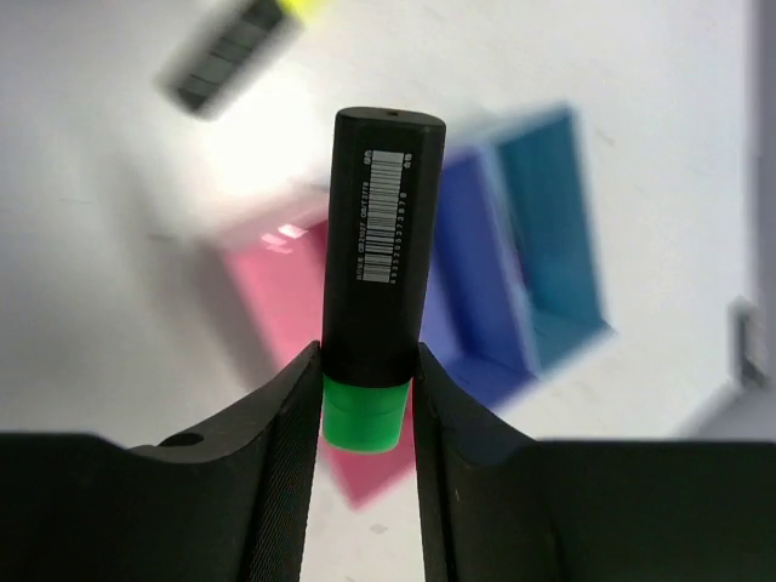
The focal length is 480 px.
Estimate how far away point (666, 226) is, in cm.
45.7
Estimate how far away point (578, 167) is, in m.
0.307
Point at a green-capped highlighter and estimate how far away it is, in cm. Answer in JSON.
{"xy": [386, 160], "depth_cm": 10.4}
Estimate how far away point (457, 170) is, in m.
0.291
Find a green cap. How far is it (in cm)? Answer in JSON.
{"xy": [361, 417], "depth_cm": 12.8}
